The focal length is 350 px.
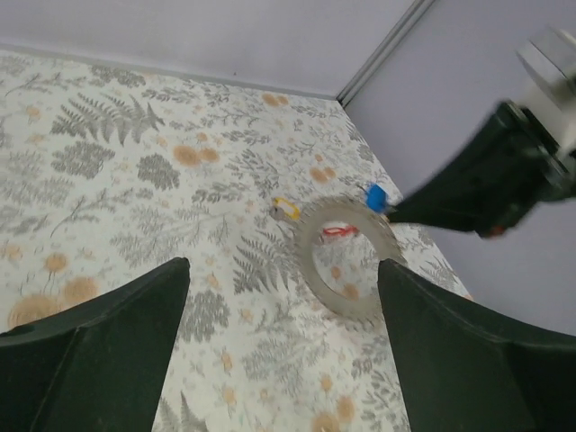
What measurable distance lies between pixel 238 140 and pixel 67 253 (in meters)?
0.337

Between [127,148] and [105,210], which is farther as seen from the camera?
[127,148]

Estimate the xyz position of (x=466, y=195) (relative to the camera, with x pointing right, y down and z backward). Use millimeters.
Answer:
(146, -21, -289)

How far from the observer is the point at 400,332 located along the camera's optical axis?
12.1 centimetres

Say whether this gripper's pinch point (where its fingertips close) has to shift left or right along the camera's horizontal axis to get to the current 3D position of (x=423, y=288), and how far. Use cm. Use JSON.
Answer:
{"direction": "right", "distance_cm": 4.5}

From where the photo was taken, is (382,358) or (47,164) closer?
(47,164)

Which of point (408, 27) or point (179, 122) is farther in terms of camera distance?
point (408, 27)

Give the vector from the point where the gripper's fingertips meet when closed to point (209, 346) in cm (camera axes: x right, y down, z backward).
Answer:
(-8.5, 12.0, -23.5)

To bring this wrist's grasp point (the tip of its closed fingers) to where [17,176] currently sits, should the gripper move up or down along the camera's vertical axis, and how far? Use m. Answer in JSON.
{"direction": "up", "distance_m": 0.066}

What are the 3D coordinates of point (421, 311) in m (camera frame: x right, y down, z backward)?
(0.039, 0.027, -0.102)

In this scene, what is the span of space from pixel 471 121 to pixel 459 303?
0.790 m

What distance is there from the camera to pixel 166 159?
1.636ft

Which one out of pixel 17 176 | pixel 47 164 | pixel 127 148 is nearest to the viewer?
pixel 17 176

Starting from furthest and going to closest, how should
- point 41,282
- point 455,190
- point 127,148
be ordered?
point 127,148 → point 41,282 → point 455,190

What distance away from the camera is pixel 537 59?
0.733ft

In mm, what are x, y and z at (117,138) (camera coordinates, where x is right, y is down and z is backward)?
(-235, -112, -474)

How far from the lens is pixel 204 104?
0.616 metres

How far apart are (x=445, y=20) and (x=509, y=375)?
0.904 meters

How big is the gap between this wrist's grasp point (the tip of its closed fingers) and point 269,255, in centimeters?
35.7

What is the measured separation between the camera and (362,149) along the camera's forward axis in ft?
2.770

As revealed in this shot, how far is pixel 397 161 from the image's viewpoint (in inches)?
35.24

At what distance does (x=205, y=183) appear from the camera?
514 millimetres

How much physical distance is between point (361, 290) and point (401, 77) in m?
0.572

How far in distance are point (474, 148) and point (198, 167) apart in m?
0.377

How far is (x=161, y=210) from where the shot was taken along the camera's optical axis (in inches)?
17.65

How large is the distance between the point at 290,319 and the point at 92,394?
15.66 inches

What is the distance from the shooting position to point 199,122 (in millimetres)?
582
